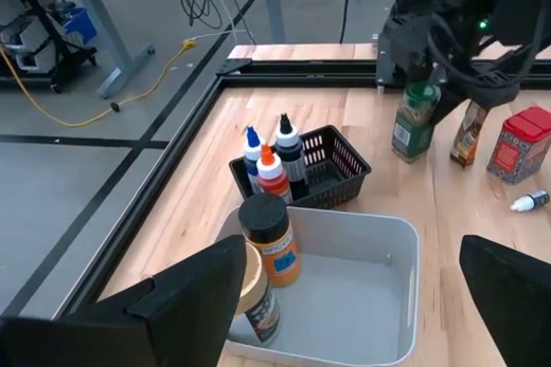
Which direction, right or left, would a camera pan that heads toward the green-lidded jar?
[a] left
[b] right

b

In 'from the camera, the green-lidded jar is on the ___ of the small orange-capped bottle at pixel 273,181', which option is incorrect, left or right?
[a] left
[b] right

a

